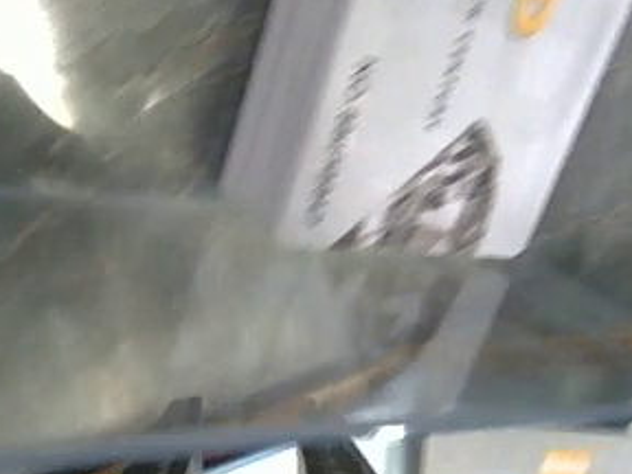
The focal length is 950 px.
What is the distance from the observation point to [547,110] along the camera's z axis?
0.157m

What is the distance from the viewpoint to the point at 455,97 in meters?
0.146

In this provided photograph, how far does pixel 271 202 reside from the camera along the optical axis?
5.63 inches

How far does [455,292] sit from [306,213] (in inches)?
2.60

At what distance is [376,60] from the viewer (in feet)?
0.447

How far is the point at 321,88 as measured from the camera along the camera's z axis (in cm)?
13.5

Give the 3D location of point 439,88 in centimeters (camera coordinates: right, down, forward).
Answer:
(1.8, -2.2, 14.4)

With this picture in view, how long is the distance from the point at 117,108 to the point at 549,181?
74mm

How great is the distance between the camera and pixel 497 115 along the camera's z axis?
15.2cm

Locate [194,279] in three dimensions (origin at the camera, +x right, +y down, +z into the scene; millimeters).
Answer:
(-21, 7, 159)

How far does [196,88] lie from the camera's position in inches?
5.63

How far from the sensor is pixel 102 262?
14.7 centimetres

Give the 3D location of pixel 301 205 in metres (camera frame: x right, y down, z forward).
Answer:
(-0.002, -0.004, 0.141)

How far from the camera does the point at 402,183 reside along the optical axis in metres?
0.148

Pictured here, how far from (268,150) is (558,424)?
0.084 metres
